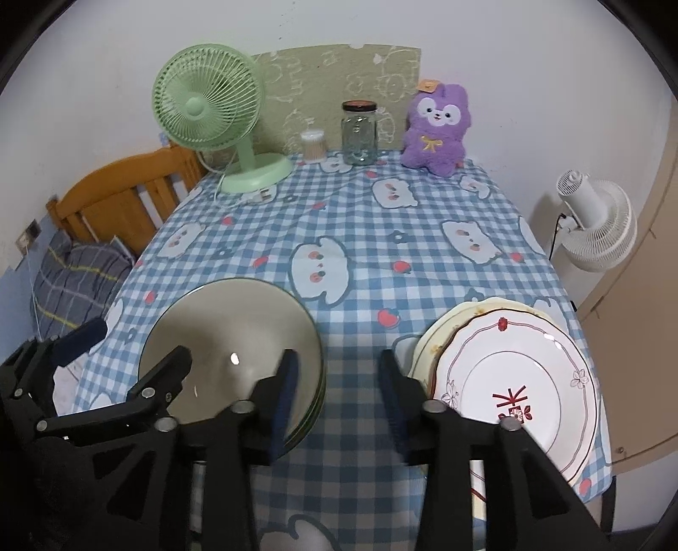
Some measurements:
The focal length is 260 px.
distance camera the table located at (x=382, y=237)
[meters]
0.365 meters
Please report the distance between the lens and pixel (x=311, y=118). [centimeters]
52.2 centimeters
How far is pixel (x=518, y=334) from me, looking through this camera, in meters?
0.205 meters
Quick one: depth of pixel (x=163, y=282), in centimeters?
33.6 centimeters
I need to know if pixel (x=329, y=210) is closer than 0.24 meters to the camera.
no
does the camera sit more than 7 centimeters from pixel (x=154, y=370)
yes
